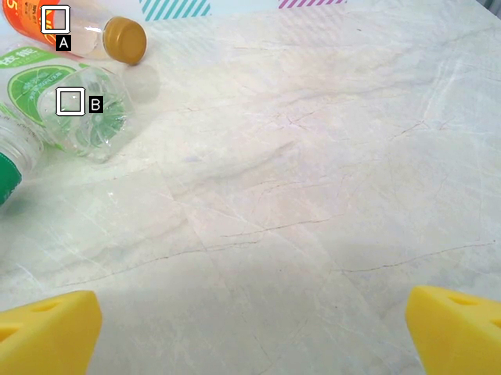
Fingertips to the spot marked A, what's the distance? Around 33.9 cm.
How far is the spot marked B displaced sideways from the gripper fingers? Left: 11.7 cm.
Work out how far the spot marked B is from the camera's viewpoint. Around 20.0 cm.
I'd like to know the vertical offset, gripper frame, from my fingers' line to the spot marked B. Up: 3.5 cm.
